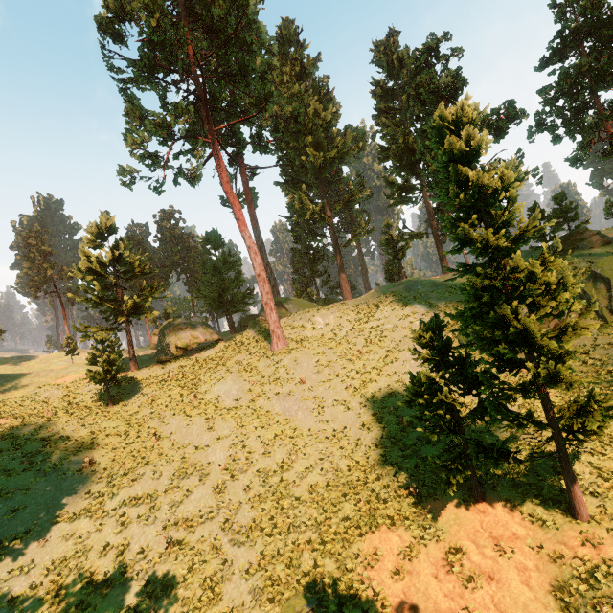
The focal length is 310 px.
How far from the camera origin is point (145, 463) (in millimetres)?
18141

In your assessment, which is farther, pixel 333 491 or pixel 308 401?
pixel 308 401

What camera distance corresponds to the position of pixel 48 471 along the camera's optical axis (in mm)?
17922

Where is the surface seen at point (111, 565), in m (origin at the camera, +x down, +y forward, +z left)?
(11.64, 13.77, 8.75)

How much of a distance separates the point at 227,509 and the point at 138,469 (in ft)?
20.2

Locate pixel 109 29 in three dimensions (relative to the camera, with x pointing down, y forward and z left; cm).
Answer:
(-2178, 2408, 1546)

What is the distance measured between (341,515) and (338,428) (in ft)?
20.6

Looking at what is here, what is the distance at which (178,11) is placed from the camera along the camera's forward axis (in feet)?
114

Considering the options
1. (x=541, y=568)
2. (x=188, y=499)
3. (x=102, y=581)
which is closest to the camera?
(x=541, y=568)

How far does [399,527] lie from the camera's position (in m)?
14.2

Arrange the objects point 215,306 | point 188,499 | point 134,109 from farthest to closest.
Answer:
point 215,306
point 134,109
point 188,499

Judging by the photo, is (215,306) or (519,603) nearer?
(519,603)

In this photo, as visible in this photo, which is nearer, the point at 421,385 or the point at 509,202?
the point at 509,202

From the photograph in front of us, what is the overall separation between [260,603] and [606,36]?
4403 centimetres

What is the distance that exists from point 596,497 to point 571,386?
656 cm

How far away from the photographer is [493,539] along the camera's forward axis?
484 inches

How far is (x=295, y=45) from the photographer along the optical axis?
52062mm

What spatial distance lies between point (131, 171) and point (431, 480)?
30.5 m

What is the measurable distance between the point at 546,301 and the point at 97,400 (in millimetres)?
31877

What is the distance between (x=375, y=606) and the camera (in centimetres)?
1130

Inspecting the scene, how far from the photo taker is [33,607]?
1252 cm

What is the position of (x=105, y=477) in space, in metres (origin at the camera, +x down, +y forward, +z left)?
(9.94, 17.83, 11.67)

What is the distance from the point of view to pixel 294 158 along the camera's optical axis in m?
54.2
